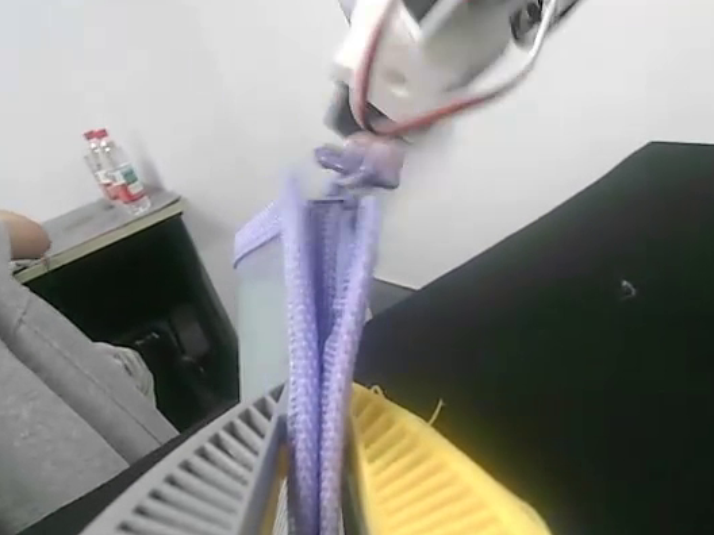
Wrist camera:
What's the camera depth reading for point (107, 122)? ~1.60 meters
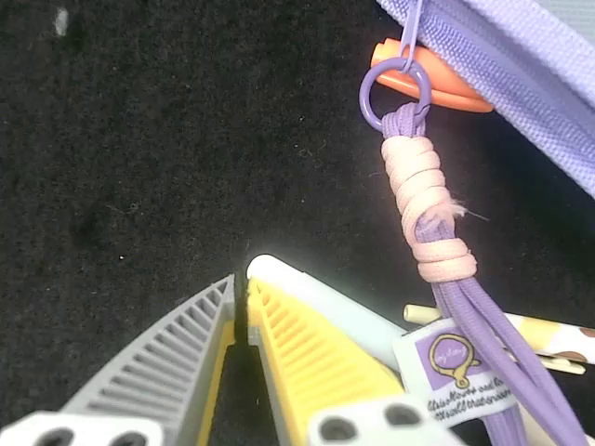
What's the camera depth reading for point (306, 240)? ~0.14 meters
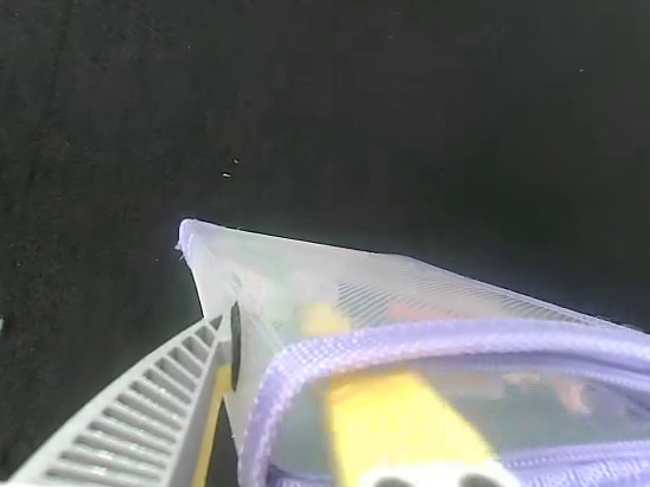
What's the camera depth reading for point (515, 102)? ~0.34 meters
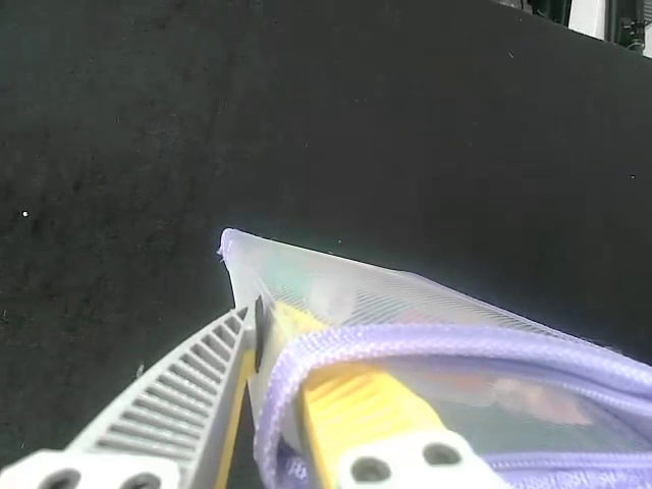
What's the camera depth reading for point (123, 296)? ~0.28 meters
